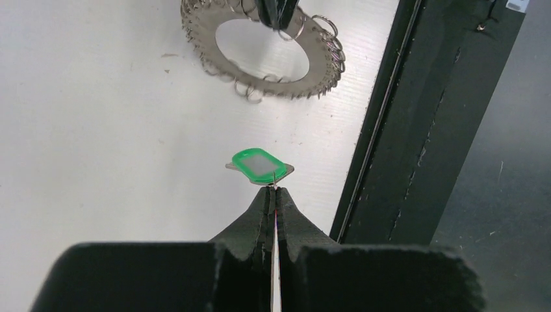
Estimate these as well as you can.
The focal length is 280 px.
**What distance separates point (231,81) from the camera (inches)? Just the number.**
12.3

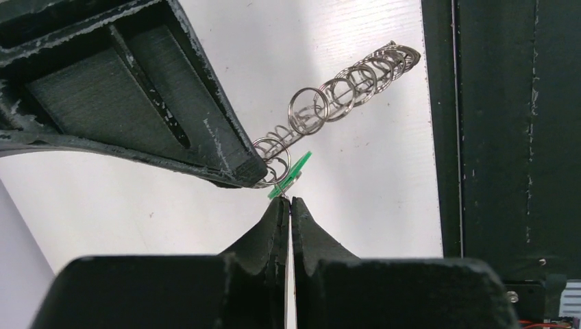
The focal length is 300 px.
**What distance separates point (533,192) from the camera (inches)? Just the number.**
12.4

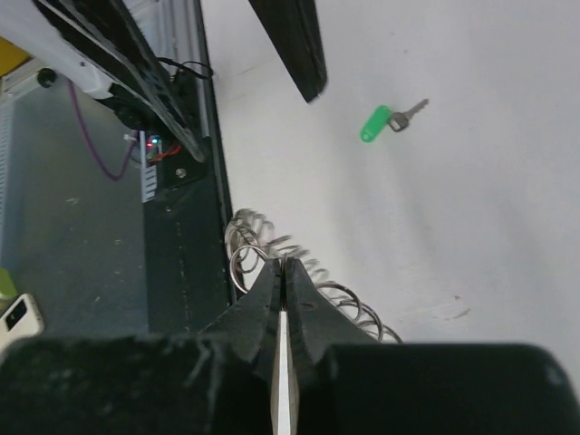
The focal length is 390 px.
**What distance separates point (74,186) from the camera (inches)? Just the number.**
26.5

